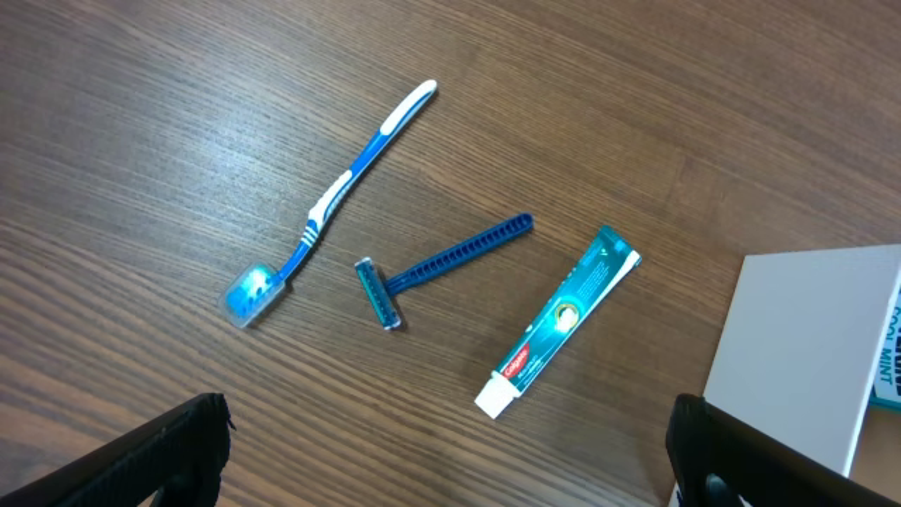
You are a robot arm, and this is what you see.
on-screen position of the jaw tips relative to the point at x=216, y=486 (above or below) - above
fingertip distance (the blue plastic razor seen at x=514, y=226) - 0.20 meters
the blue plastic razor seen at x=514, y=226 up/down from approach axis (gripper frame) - down: 0.04 meters
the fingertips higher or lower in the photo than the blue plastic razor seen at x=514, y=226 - lower
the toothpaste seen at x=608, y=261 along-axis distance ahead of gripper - 0.19 meters
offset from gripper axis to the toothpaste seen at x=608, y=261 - right: 0.10 meters / down: 0.06 meters
